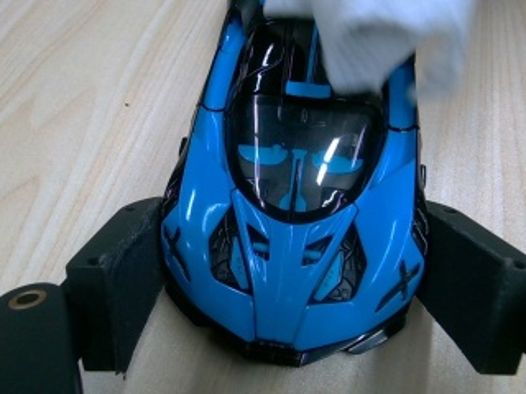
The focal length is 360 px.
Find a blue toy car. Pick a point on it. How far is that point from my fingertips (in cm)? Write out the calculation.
Where the fingertips would meet: at (283, 220), depth ≈ 11.4 cm
Blue toy car: at (295, 224), depth ≈ 7.7 cm
Ahead = object depth − fingertip depth = 7.7 − 11.4 = -3.7 cm
Right of the fingertips ≈ -0.1 cm
Down from the fingertips ≈ -0.2 cm
Straight-line distance = √(ahead² + right² + down²) = √((-3.7)² + (-0.1)² + (-0.2)²) = 3.7 cm
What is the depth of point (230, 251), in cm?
7.8
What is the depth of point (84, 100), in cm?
13.9
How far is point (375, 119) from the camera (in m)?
0.085
